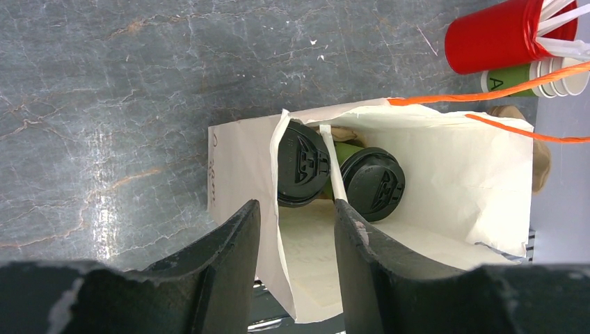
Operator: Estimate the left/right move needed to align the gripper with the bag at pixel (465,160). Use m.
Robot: 0.160 right
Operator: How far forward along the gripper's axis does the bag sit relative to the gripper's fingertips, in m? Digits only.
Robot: 0.104
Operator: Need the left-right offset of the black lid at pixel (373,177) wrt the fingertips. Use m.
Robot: 0.085 right
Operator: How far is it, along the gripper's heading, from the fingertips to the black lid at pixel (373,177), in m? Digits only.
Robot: 0.122
